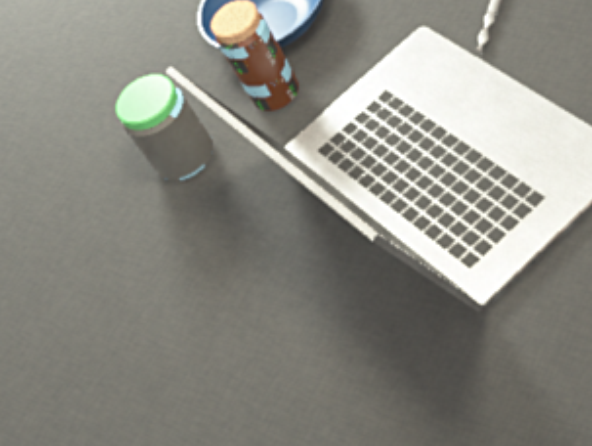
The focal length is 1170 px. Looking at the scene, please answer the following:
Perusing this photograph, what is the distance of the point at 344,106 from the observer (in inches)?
54.29

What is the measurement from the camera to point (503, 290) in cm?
116.2

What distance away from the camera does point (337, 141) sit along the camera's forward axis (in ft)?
4.429

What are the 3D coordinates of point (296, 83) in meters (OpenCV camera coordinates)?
(0.000, -0.171, 1.426)

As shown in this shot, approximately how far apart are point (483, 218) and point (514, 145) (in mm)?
97

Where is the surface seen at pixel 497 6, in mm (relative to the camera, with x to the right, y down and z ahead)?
(240, -258, 1387)

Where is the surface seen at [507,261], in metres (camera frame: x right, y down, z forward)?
(0.213, 0.038, 1.174)

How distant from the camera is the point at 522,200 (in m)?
1.209

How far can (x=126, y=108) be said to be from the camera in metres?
1.360

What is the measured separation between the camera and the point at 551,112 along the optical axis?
126.2 cm

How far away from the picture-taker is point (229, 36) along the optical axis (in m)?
1.332

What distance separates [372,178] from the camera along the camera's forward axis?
1299 mm

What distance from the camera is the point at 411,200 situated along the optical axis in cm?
126.1

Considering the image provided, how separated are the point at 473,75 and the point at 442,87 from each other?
3.8 centimetres
